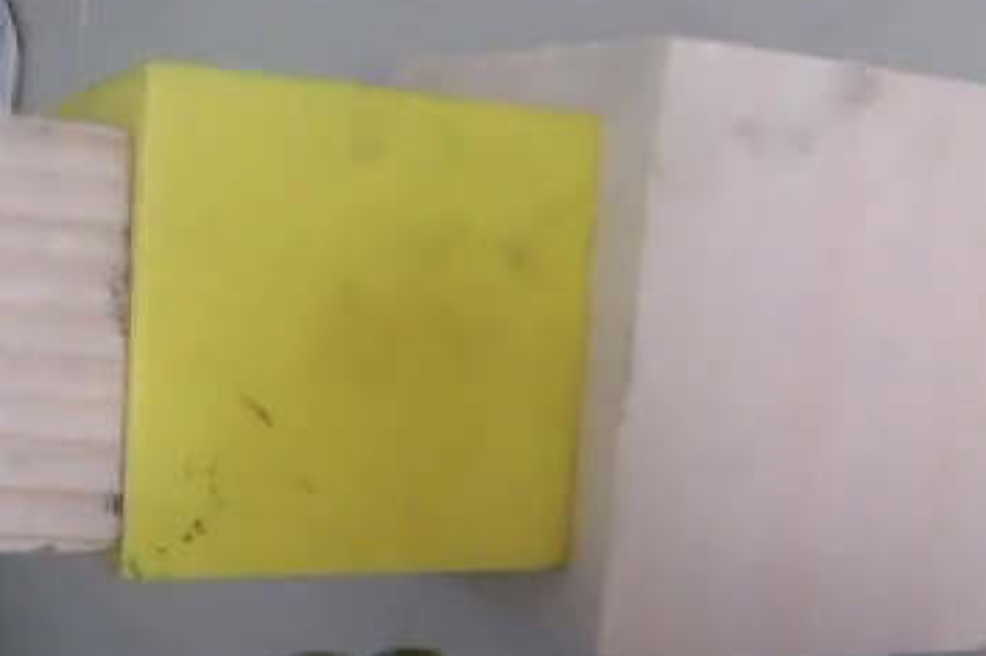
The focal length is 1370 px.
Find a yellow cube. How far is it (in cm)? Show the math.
Location: (361, 261)
Edges: (330, 82), (330, 570)
Size in pixels = 570 − 82 = 488 px
Physical size ≈ 6.0 cm
Distance = focal length × physical size ÷ size in pixels = 1370 × 6.0 ÷ 488 = 16.8 cm
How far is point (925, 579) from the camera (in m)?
0.201
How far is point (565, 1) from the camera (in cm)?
34.1
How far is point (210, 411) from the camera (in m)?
0.163
